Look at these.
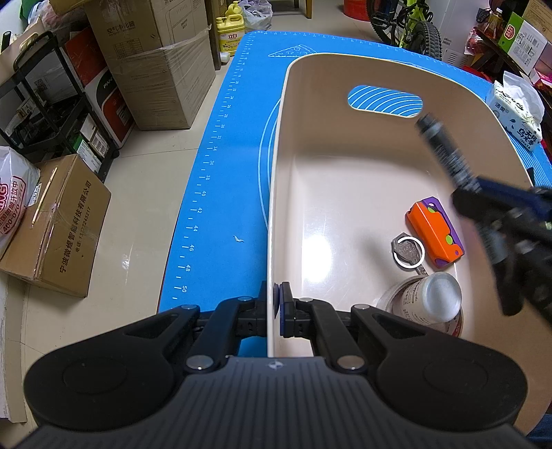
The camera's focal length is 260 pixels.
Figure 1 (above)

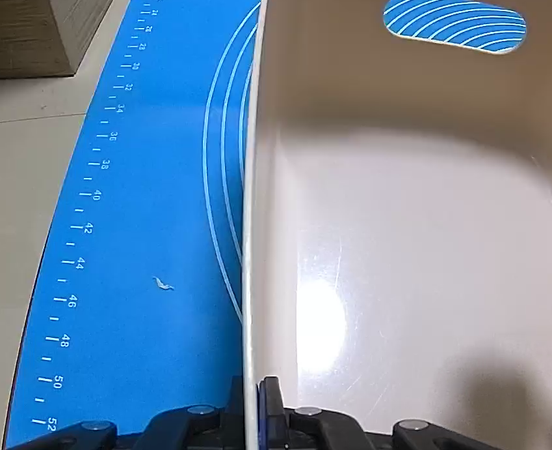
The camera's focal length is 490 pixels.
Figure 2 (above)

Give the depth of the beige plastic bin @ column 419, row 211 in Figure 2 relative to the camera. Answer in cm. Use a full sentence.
The distance between the lens and the beige plastic bin @ column 419, row 211 in Figure 2 is 25.1 cm.

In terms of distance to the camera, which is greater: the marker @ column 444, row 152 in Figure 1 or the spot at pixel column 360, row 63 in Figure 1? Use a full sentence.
Checking the marker @ column 444, row 152 in Figure 1 against the spot at pixel column 360, row 63 in Figure 1, the farther from the camera turns out to be the spot at pixel column 360, row 63 in Figure 1.

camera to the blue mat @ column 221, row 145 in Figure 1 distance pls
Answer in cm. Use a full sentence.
The blue mat @ column 221, row 145 in Figure 1 has a depth from the camera of 28.7 cm.

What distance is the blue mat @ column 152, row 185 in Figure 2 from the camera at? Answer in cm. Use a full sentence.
The blue mat @ column 152, row 185 in Figure 2 lies at roughly 25.1 cm from the camera.

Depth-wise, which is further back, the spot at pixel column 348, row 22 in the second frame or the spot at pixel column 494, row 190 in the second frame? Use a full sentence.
Depth comparison of the spot at pixel column 348, row 22 in the second frame and the spot at pixel column 494, row 190 in the second frame: the farther is the spot at pixel column 494, row 190 in the second frame.

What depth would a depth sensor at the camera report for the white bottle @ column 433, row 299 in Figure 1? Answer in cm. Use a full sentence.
Measured from the camera, the white bottle @ column 433, row 299 in Figure 1 is 14.6 cm away.

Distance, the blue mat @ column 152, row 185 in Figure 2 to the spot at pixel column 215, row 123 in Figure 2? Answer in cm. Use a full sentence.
A straight line from the blue mat @ column 152, row 185 in Figure 2 to the spot at pixel column 215, row 123 in Figure 2 would be 5.3 cm long.

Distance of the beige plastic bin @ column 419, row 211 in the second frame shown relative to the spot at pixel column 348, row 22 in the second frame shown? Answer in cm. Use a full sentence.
The beige plastic bin @ column 419, row 211 in the second frame shown lies at a distance from the spot at pixel column 348, row 22 in the second frame shown of about 10.3 cm.

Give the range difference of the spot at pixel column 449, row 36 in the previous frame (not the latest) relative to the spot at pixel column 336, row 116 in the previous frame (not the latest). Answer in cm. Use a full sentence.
Relative to the camera, the spot at pixel column 449, row 36 in the previous frame (not the latest) is deeper than the spot at pixel column 336, row 116 in the previous frame (not the latest) by 64.2 cm.

